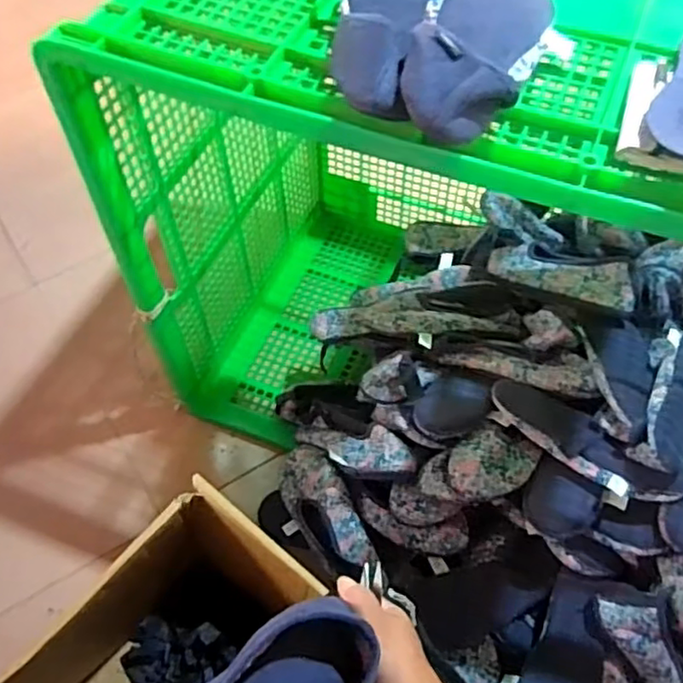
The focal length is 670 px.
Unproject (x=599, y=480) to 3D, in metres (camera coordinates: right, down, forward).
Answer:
(0.320, 0.175, 0.811)

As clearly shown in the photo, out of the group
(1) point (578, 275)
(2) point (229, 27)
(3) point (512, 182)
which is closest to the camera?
(3) point (512, 182)

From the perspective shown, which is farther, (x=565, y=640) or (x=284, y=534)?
(x=284, y=534)

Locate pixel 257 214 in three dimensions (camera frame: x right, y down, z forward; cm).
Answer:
(-14.1, -20.4, 115.9)

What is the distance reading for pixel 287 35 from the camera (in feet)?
2.24

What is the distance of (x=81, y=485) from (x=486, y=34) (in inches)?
36.57

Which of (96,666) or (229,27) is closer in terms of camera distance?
(229,27)

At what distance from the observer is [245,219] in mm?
1129

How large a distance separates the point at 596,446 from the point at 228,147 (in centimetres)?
67.1

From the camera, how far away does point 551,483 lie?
83.6 centimetres

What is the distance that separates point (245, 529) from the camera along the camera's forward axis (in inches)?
30.39

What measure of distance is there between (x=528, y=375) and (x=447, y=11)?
19.24 inches

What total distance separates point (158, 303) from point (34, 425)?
0.40m

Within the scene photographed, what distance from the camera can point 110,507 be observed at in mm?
1107

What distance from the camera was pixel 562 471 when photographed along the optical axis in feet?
2.77

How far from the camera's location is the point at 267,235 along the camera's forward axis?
4.043 ft

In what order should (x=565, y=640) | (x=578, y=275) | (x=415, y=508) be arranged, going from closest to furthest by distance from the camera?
1. (x=565, y=640)
2. (x=415, y=508)
3. (x=578, y=275)

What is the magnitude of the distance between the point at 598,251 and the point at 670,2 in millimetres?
407

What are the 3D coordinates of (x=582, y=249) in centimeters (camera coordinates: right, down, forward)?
(38.0, -13.9, 107.5)

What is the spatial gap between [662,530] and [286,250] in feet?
2.75

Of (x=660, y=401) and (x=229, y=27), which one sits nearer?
(x=229, y=27)

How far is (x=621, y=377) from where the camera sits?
0.90 metres

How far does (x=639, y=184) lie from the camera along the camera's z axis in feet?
1.82
